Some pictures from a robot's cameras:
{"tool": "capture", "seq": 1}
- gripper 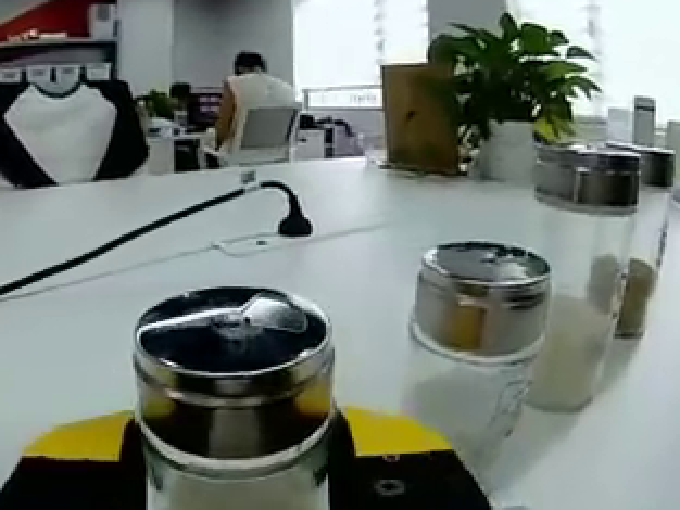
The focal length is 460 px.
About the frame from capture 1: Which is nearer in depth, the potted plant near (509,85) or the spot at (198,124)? Going with the potted plant near (509,85).
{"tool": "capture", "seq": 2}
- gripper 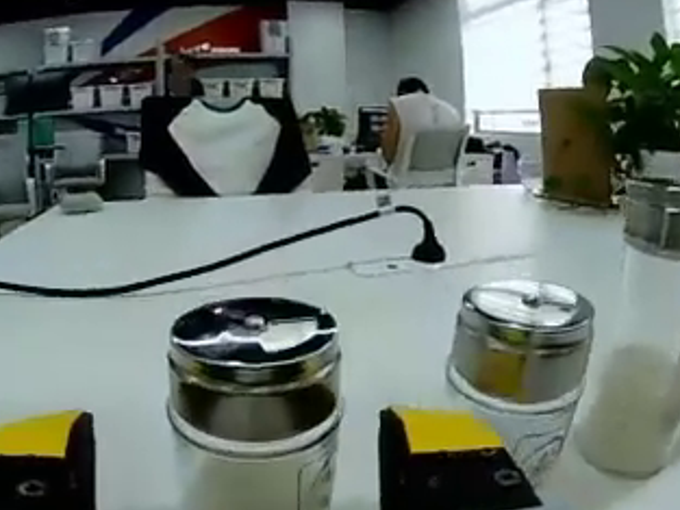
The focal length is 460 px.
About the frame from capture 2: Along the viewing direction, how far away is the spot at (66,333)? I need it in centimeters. Estimated at 28 cm.
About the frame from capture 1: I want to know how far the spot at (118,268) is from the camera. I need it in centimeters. It's roughly 37 cm from the lens.
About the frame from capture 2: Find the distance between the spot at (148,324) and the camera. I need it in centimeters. Depth: 31 cm.
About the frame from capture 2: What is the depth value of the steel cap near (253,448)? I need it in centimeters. 9 cm or so.
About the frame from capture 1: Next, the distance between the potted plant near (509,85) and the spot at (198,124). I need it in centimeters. 256 cm
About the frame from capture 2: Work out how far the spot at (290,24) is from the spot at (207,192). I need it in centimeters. They're about 430 cm apart.
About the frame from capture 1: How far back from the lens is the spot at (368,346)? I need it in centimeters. Close to 26 cm.
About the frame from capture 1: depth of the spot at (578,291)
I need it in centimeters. Around 18 cm.
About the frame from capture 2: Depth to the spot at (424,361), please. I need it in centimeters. 27 cm, roughly.
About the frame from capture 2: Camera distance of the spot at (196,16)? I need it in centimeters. Its depth is about 445 cm.
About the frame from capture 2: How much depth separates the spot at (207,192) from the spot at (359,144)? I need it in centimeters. I'd say 208 cm.
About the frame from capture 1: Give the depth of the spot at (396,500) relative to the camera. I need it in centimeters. I'd estimate 8 cm.
